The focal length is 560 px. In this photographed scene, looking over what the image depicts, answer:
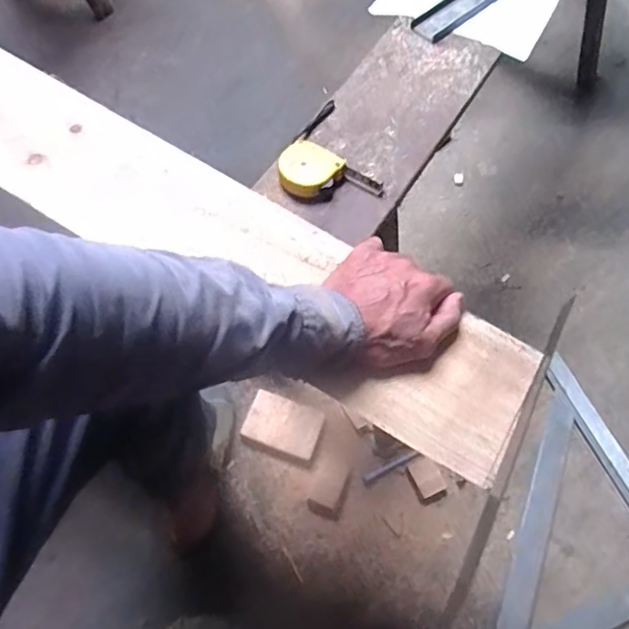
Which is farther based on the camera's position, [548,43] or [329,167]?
[548,43]

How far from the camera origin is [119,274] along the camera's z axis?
29.0cm

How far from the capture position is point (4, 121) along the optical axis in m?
0.56

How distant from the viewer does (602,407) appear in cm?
95.9

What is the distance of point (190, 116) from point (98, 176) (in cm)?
78.1

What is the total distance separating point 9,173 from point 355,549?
0.67 metres

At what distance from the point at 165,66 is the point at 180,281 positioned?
1.16m

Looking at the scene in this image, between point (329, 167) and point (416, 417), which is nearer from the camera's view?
point (416, 417)

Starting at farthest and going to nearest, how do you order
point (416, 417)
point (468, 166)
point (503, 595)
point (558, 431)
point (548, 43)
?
point (548, 43) > point (468, 166) > point (558, 431) > point (503, 595) > point (416, 417)

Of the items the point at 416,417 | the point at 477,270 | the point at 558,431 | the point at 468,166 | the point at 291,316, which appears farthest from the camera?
the point at 468,166

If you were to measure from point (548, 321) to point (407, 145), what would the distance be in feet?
1.91

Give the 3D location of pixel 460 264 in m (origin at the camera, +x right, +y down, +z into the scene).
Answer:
(0.284, -0.097, 1.092)

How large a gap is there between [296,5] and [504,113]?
71.6 cm

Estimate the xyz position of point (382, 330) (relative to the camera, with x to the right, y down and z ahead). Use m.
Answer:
(0.053, 0.012, 0.438)

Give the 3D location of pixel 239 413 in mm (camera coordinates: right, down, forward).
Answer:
(-126, 166, 944)

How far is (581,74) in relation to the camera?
1.29 meters

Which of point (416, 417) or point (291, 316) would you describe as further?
point (416, 417)

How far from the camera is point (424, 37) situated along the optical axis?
2.201 ft

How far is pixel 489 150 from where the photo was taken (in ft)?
4.04

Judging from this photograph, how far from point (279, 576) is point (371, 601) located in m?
0.14

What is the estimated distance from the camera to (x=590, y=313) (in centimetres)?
104.3

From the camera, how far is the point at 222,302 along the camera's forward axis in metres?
0.34

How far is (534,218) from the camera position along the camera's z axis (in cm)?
115.6
